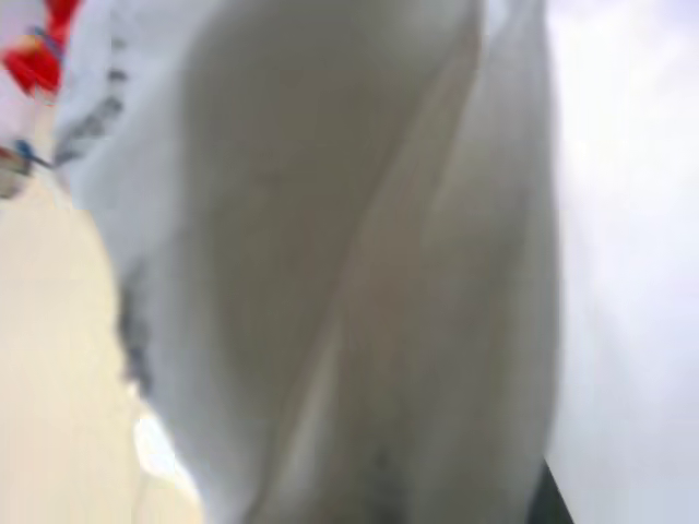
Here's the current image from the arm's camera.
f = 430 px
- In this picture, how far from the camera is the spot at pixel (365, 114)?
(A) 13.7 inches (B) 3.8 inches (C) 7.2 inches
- (C)
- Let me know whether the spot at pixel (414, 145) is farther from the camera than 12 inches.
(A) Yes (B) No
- (B)
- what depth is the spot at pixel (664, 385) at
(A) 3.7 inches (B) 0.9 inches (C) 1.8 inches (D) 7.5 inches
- (D)
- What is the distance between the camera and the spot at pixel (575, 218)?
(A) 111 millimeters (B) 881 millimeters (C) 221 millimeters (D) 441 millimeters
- (C)
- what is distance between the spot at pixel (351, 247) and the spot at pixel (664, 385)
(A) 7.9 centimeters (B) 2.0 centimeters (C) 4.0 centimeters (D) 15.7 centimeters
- (D)
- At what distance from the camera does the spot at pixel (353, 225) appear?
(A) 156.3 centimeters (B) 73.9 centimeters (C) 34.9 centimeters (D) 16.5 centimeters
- (D)
